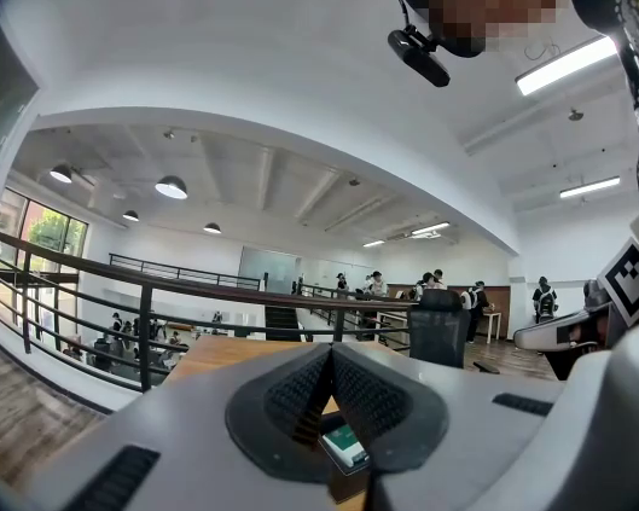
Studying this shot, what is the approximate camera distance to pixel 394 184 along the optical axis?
1635mm

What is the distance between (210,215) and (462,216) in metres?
6.68

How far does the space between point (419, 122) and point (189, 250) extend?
6.76 meters

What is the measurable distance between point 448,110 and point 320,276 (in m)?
5.38

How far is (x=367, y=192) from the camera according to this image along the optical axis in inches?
173.41

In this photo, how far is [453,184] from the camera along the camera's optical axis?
6.338ft

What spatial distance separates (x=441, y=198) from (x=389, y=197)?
258.4cm

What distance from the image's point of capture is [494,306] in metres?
3.38

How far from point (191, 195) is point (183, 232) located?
1279 millimetres

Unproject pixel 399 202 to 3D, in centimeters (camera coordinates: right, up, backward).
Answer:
(208.3, 140.5, -442.4)

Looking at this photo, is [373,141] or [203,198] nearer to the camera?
[373,141]

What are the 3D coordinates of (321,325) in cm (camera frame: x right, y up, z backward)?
(4.9, -168.9, -421.5)

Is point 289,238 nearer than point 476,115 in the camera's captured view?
No

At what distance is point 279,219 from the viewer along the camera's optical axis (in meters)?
6.33

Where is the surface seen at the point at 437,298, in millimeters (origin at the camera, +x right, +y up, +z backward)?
(913, -339, -1231)

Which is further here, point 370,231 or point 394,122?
point 370,231

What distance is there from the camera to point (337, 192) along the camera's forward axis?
4.67m

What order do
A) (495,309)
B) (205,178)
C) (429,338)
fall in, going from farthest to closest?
(205,178) → (495,309) → (429,338)

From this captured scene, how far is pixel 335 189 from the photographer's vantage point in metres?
4.52

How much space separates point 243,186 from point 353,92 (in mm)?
4272

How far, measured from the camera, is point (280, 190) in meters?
5.09

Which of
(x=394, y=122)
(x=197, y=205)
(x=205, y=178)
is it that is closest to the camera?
(x=394, y=122)

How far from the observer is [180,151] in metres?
3.26
